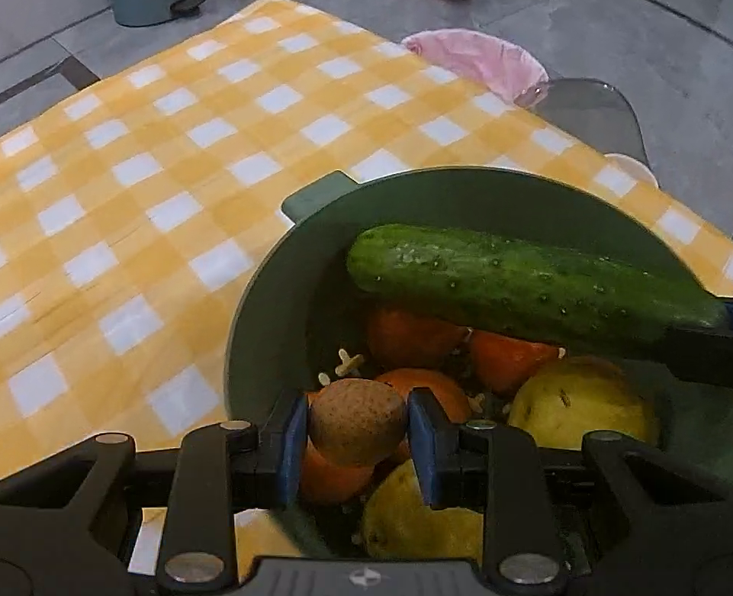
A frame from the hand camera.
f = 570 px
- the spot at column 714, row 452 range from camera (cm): 18.4
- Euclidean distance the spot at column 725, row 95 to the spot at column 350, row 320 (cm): 144.4
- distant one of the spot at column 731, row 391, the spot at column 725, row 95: spot at column 725, row 95
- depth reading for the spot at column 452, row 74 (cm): 44.1
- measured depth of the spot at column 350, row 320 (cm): 26.0
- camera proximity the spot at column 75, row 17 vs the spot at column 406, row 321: spot at column 406, row 321
